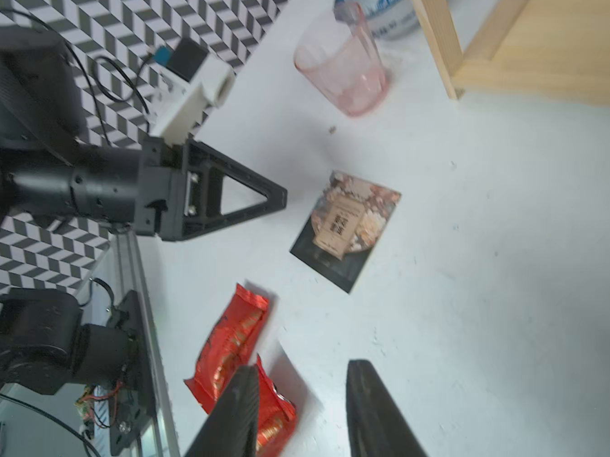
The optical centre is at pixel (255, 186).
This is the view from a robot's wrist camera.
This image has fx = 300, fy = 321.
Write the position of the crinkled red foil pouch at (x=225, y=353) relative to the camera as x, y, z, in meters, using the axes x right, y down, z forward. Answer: -0.045, 0.125, 0.261
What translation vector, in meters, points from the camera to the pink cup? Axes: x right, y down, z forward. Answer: 0.051, -0.109, 0.260
